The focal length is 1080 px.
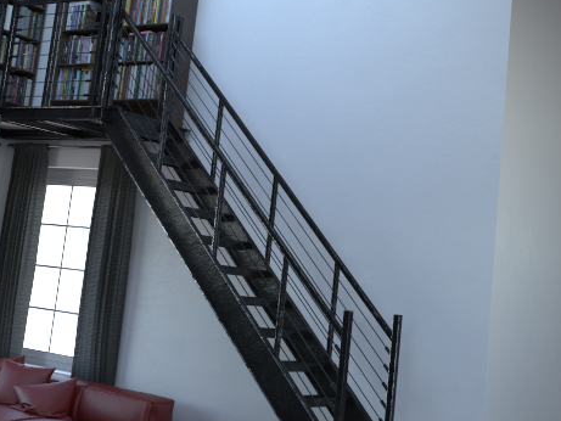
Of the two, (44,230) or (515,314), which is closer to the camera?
(515,314)

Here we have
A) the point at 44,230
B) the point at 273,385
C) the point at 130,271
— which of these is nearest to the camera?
the point at 273,385

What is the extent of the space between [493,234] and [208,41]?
277 cm

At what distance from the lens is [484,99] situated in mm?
6731

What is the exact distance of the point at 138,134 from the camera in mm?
7278

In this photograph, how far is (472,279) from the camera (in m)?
6.65

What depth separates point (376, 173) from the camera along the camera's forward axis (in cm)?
713

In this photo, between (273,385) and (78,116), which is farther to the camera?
(78,116)

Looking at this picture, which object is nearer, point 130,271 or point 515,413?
point 515,413

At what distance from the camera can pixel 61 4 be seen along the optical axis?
778 cm

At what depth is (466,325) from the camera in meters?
6.64

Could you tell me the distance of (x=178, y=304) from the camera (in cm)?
798

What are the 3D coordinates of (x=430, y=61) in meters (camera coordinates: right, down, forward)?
(0.98, -0.97, 6.99)

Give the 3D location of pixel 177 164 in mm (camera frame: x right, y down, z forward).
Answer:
(-724, -320, 7553)

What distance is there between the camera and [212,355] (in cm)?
774

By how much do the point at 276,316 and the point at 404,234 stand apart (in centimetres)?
99

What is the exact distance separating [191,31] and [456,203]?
2636 millimetres

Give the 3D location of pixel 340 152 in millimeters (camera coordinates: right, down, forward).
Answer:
(403, -392, 7310)

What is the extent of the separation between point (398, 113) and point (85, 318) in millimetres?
2969

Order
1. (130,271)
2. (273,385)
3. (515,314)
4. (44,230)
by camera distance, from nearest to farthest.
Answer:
(273,385) → (515,314) → (130,271) → (44,230)

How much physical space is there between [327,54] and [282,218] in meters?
1.22

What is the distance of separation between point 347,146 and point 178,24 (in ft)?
5.59

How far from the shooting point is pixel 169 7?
316 inches
